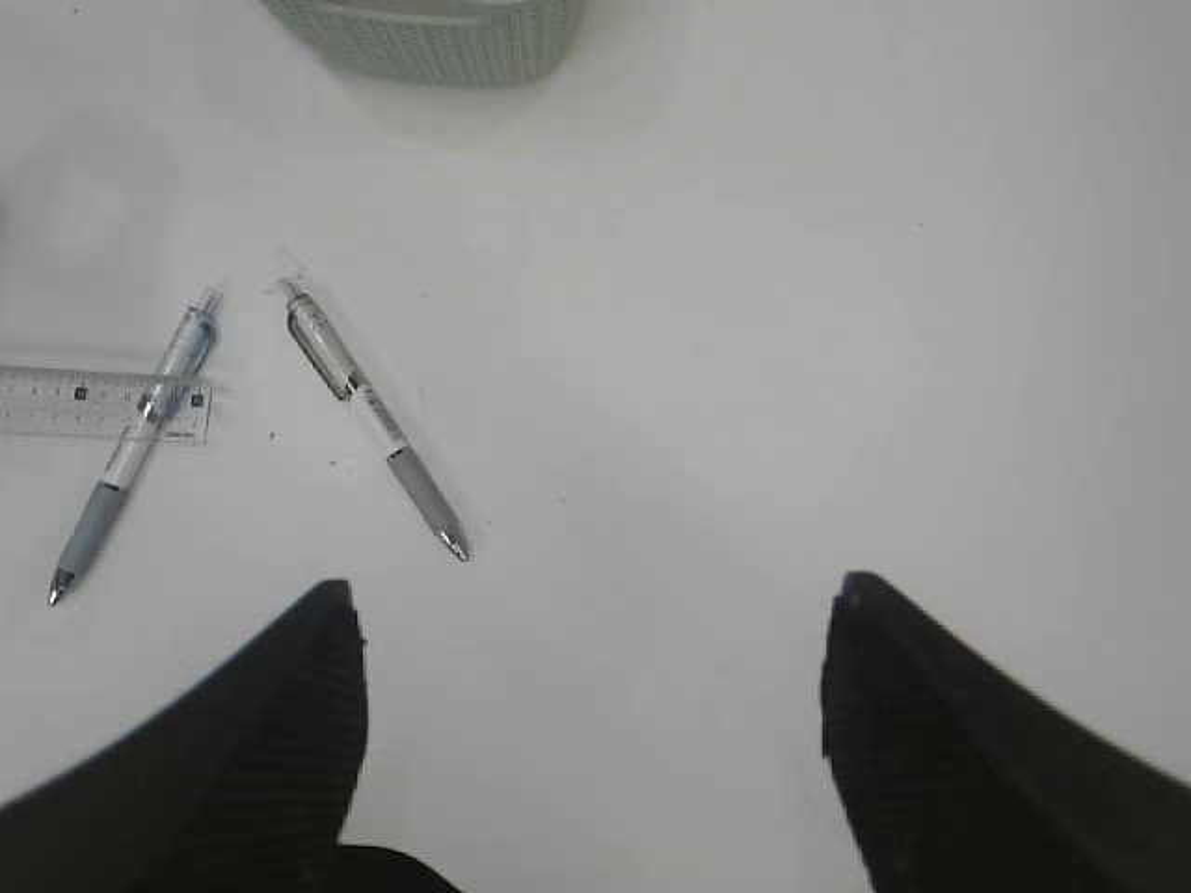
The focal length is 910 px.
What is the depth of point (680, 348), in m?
0.41
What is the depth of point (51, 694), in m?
0.39
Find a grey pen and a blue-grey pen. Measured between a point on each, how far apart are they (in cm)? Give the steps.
Grey pen: at (307, 324), depth ≈ 40.4 cm
Blue-grey pen: at (192, 343), depth ≈ 41.0 cm
Gap in the image plane ≈ 5.3 cm
Depth gap = 41.0 - 40.4 = 0.6 cm
Distance = √(gap in the image plane² + depth gap²) = √(5.3² + 0.6²) = 5.3 cm
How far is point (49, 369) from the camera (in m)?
0.41
